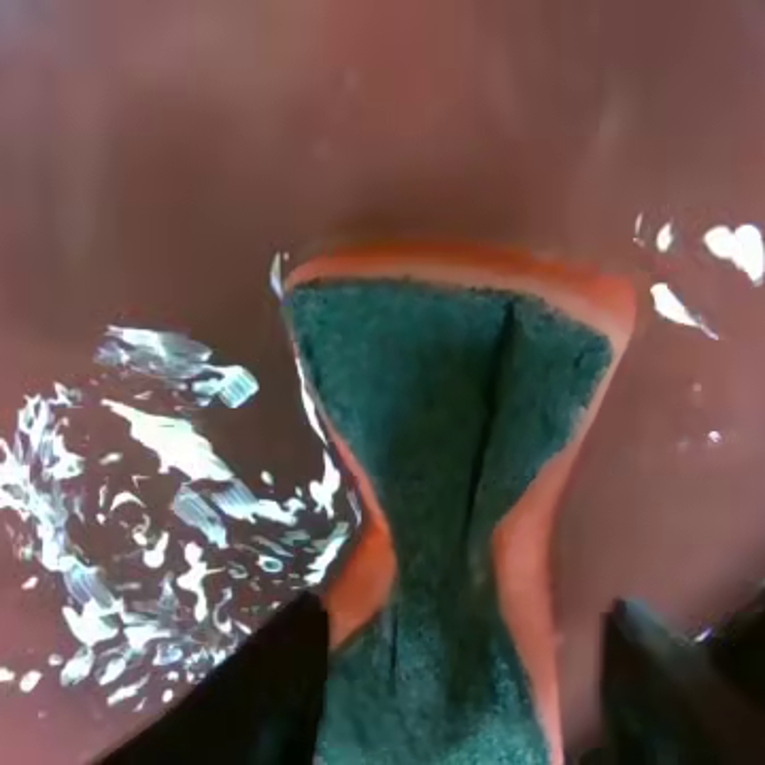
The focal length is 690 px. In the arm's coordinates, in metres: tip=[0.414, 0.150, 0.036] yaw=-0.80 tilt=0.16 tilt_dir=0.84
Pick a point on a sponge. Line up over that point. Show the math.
Sponge: pixel (445, 426)
Where the gripper would land: (460, 602)
Gap right in the image ≈ -0.002 m
Gap up in the image ≈ 0.027 m
Image right, in the arm's axes = (cos(yaw), sin(yaw)) = (cos(-0.80), sin(-0.80)) = (0.697, -0.717)
Image up, in the arm's axes = (-sin(yaw), cos(yaw)) = (0.717, 0.697)
Move = gap right × image right + gap up × image up = -0.002 × (0.697, -0.717) + 0.027 × (0.717, 0.697) = (0.018, 0.020) m
Goal = tip + move = (0.414, 0.150) + (0.018, 0.020) = (0.432, 0.170) m
Length of the move = √(0.018² + 0.020²) = 0.027 m
Lined up before moving (within 0.02 m)? 0.027 ≥ 0.02, so no
